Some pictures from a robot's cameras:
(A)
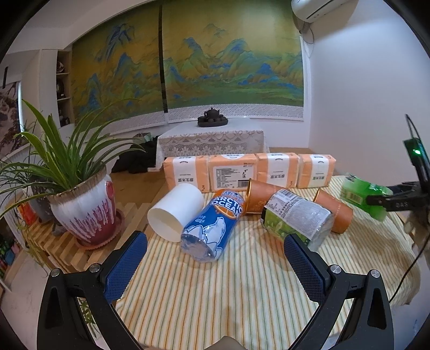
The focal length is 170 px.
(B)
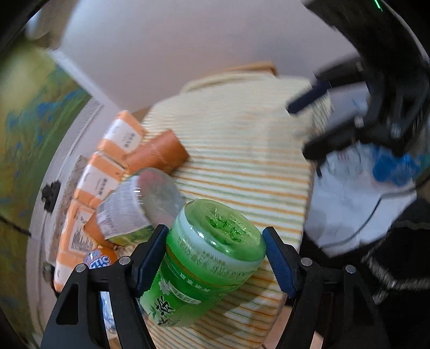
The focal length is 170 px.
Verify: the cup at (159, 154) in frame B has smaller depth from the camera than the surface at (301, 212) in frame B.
No
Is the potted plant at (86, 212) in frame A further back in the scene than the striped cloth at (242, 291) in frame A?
Yes
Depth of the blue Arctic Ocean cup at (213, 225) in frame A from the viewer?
~21.5 cm
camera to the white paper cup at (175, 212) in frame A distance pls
~24.1 cm
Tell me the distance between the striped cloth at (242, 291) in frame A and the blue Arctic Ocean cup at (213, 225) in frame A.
~9.9 cm
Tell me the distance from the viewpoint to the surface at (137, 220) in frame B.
~14.0 cm
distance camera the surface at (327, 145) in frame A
~126.4 cm
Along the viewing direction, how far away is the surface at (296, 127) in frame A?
~158.5 cm
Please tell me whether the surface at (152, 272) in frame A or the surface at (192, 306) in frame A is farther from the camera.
The surface at (152, 272) in frame A
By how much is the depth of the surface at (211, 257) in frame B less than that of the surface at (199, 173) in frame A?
30.2 cm
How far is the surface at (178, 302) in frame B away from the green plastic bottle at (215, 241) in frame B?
~5.7 cm
